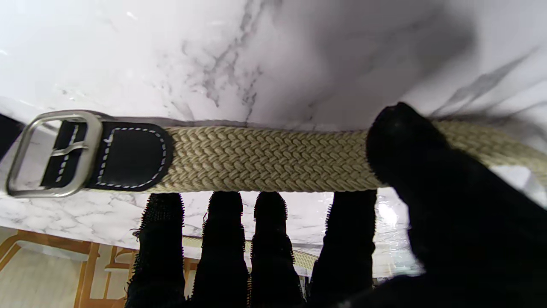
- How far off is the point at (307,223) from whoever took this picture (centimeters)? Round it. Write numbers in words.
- twenty-seven centimetres
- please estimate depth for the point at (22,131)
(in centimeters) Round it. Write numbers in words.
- twelve centimetres
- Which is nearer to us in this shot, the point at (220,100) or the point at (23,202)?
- the point at (220,100)
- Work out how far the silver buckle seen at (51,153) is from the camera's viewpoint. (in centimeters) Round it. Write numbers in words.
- eleven centimetres
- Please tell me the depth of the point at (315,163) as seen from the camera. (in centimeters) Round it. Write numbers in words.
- eleven centimetres
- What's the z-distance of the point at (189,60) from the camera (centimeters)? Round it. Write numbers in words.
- nine centimetres
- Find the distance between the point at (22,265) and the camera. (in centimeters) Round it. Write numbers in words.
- forty centimetres
